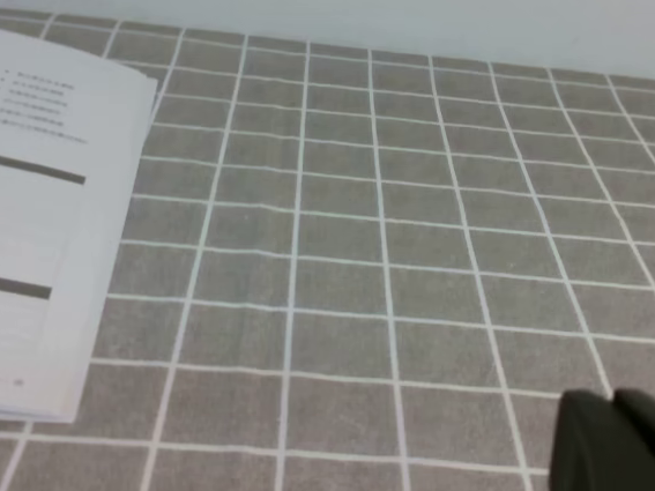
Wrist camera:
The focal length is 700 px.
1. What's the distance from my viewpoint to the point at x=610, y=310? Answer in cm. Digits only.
36.7
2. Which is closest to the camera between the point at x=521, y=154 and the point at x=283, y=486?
point at x=283, y=486
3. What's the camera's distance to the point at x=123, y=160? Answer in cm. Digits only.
41.0
